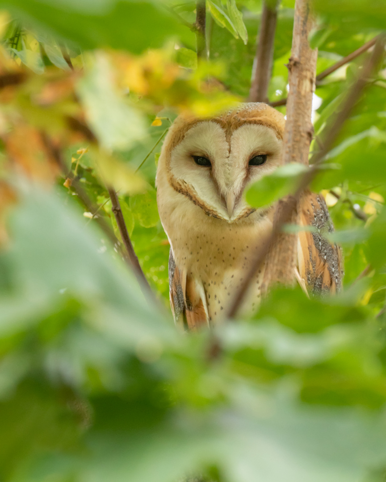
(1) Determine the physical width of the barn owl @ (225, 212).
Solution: 15.5 cm
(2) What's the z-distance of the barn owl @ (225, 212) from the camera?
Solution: 59.2 cm
